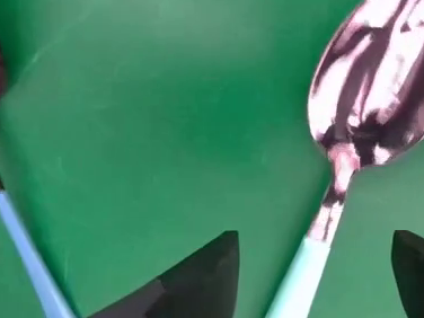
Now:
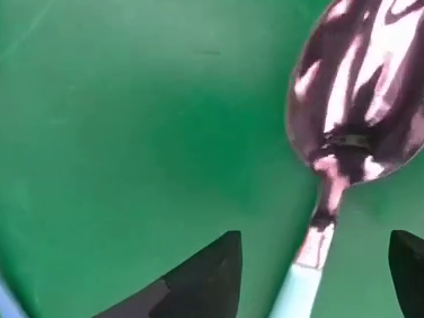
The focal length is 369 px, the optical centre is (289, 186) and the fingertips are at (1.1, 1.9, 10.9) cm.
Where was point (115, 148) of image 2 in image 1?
[146, 131]
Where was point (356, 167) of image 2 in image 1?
[366, 152]
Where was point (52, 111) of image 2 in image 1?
[91, 96]
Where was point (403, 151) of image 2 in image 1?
[406, 140]
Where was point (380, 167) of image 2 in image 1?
[387, 153]
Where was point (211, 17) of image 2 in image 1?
[238, 16]
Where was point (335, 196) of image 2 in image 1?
[345, 178]
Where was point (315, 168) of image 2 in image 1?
[328, 152]
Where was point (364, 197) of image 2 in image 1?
[370, 181]
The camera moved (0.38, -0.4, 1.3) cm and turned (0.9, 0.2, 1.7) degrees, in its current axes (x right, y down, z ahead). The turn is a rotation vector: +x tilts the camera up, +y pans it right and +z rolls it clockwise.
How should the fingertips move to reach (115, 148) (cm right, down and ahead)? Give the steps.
In image 1: (146, 131)
Lens distortion: small
Corrected for the turn = (146, 131) rotated by (-0.9, -0.2, -1.7) degrees = (143, 141)
Shift in x = 143 - 115 = 28 px
Pixels from centre = 143 - 289 = -146 px
Depth = (focal length * move right - pixels from centre * move ahead) / shift = (369 * 0.38 - (-146) * 1.3) / 28 = (140.22 - (-189.8)) / 28 = 330.02 / 28 = 11.8 cm
Right of the camera = (x - centre x) * depth / focal length = (115 - 289) * 11.8 / 369 = -5.6 cm
Down from the camera = (y - centre y) * depth / focal length = (148 - 186) * 11.8 / 369 = -1.2 cm
Offset = (right, down, depth) - fingertips = (-5.6, -1.2, 11.8) - (1.1, 1.9, 10.9) = (-6.7, -3.1, 0.9) cm
Would closing now pinch that exact spot? no
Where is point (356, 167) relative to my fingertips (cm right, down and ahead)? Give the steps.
In image 1: (366, 152)
Lens distortion: small, but the shift is too small to rely on once the turn is undone
Estimated depth ≈ 9.8 cm
Right of the camera = (x - centre x) * depth / focal length = (356 - 289) * 9.8 / 369 = 1.8 cm
Down from the camera = (y - centre y) * depth / focal length = (167 - 186) * 9.8 / 369 = -0.5 cm
Offset = (right, down, depth) - fingertips = (1.8, -0.5, 9.8) - (1.1, 1.9, 10.9) = (0.7, -2.4, -1.1) cm
Would closing now pinch that exact spot? no
